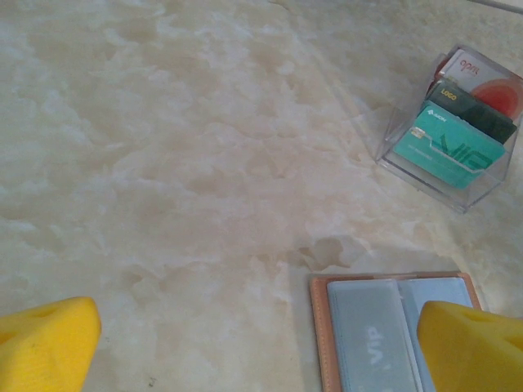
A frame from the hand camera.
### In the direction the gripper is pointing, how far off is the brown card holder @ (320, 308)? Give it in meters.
Roughly 0.111 meters.

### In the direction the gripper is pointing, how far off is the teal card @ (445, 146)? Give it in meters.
Roughly 0.232 meters.

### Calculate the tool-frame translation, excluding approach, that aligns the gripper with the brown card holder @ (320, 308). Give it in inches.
Right 1.8 inches / down 4.2 inches.

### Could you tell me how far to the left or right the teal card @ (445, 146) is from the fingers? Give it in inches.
Right 7.1 inches.

